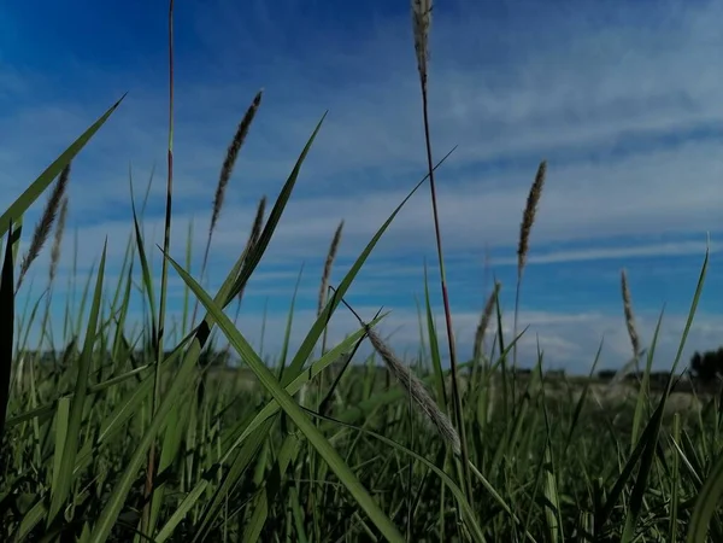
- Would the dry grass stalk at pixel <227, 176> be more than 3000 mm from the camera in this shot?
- no
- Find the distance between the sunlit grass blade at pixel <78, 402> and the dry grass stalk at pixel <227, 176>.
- 373 mm
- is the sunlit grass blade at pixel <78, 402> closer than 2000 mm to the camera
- yes
